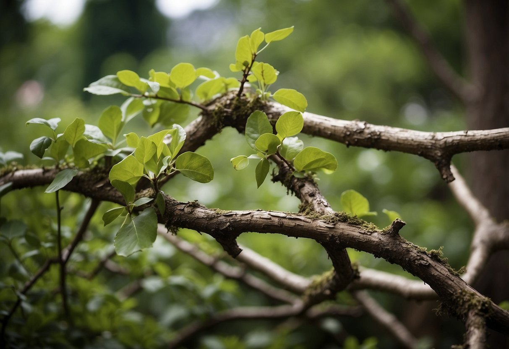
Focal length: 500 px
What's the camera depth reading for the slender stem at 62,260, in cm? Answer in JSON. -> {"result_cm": 53.0}
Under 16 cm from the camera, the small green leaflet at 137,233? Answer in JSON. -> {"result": false}
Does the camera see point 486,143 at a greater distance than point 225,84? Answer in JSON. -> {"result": false}
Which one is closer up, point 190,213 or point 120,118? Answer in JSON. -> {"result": "point 190,213"}
